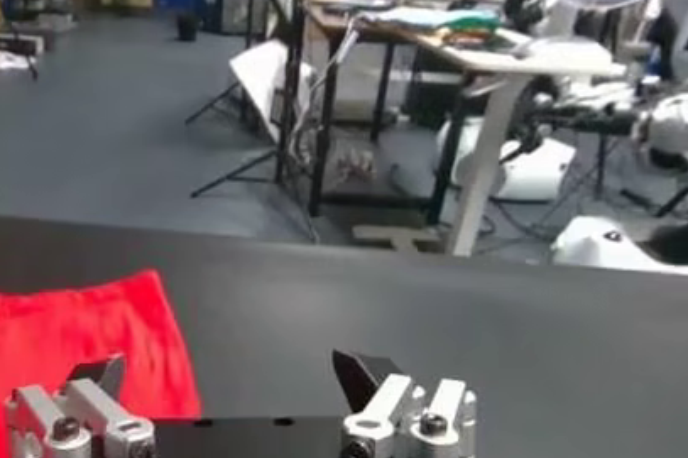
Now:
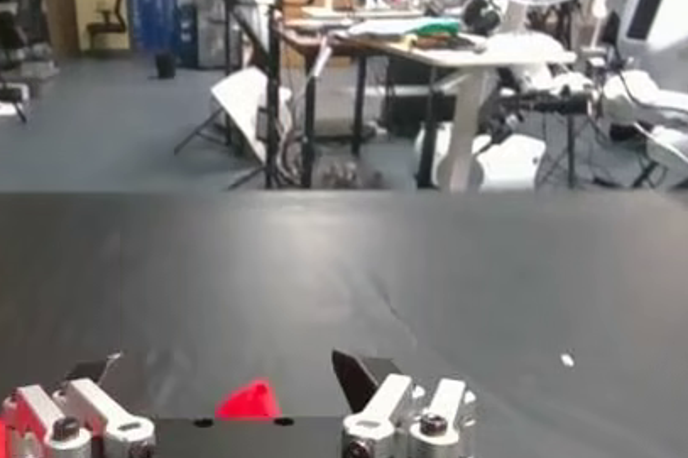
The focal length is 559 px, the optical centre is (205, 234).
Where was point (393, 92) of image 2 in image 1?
[419, 78]
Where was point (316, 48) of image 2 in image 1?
[342, 31]
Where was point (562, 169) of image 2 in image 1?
[591, 180]
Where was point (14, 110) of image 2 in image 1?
[26, 64]
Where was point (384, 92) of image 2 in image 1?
[410, 77]
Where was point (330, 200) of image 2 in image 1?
[335, 256]
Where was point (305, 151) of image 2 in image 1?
[320, 139]
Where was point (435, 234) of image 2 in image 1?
[452, 328]
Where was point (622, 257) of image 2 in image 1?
[686, 392]
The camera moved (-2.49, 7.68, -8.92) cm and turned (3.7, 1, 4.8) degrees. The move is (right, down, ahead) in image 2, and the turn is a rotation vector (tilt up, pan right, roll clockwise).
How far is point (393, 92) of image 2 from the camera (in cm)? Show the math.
Same point in image 1: (419, 78)
Lens distortion: small
With the camera's turn undone = (419, 78) rotated by (-3.7, -1, -4.8) degrees = (392, 101)
Parallax in y = 101 - 92 = 9 px, too small to triangulate
Depth ~ 374.0 cm
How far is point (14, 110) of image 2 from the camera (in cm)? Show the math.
Same point in image 1: (26, 64)
Lens distortion: small
With the camera's turn undone = (26, 64) rotated by (-3.7, -1, -4.8) degrees = (6, 118)
Parallax in x = 6 - 14 = -8 px, too small to triangulate
Depth ~ 441.9 cm
